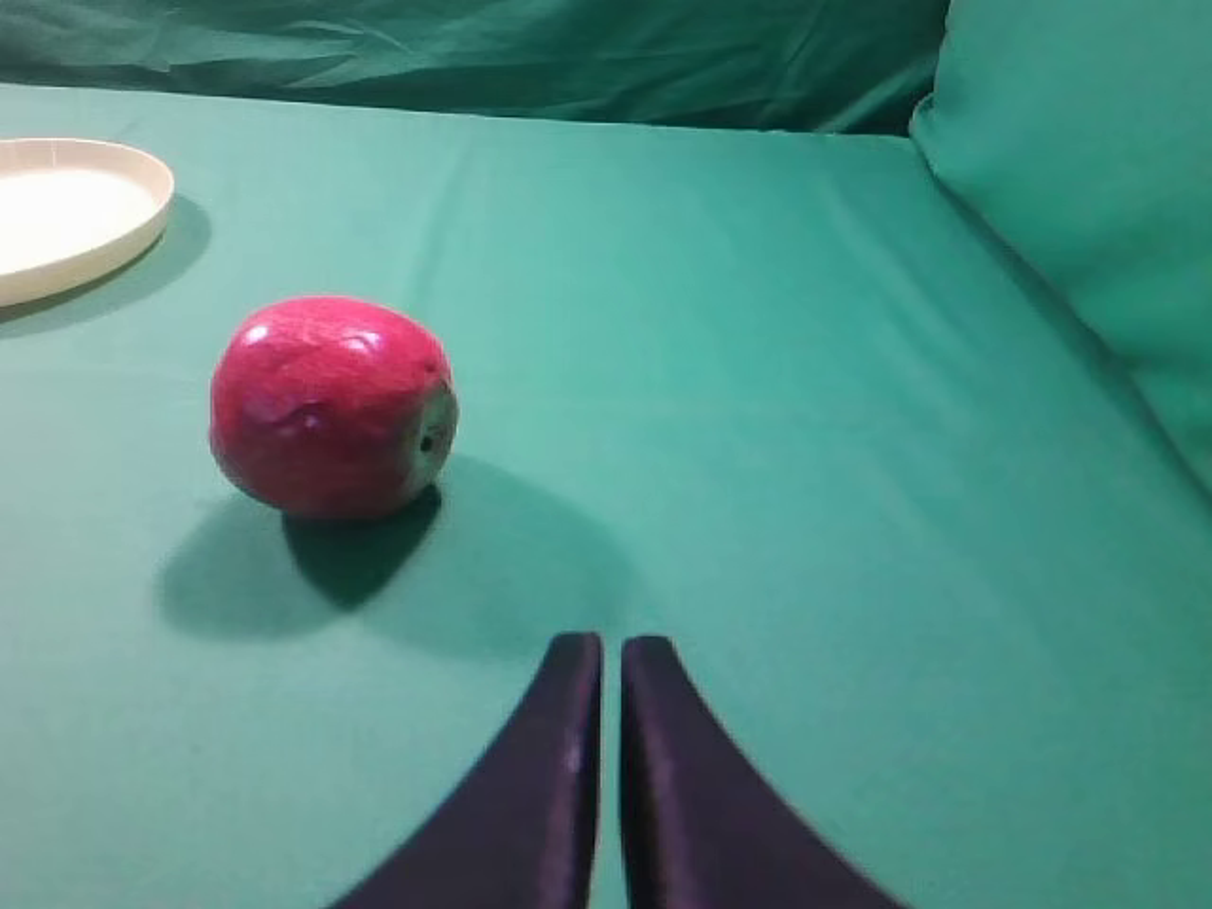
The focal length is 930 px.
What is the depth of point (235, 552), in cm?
32.6
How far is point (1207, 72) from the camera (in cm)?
37.4
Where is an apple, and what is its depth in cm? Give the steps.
Location: (334, 408)
Opposite edges: (213, 407), (457, 407)
Span in pixels = 457 - 213 = 244 px
Physical span: about 7.8 cm
Distance from the camera = focal length * physical span / span in pixels = 930 * 7.8 / 244 = 29.7 cm
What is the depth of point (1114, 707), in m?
0.288
